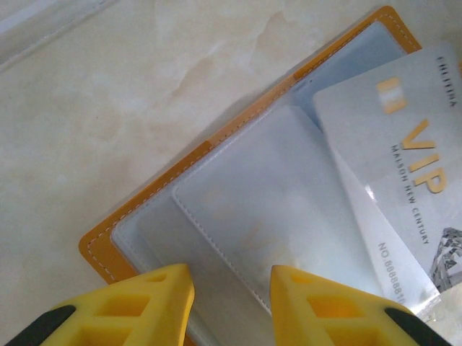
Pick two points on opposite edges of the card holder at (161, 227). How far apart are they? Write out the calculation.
Real span ≈ 7.9 cm
Edges: (230, 122), (361, 287)
Span in the image = √((361 - 230)² + (287 - 122)²) = 211 px
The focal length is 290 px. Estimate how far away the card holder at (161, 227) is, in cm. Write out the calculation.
Distance from the camera = focal length × real span / span in the image = 290 × 7.9 / 211 = 10.9 cm
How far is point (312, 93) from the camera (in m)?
0.112
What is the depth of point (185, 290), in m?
0.092
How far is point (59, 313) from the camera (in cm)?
6.2
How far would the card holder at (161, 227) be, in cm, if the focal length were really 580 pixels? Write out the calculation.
Distance from the camera = focal length × real span / span in the image = 580 × 7.9 / 211 = 21.7 cm
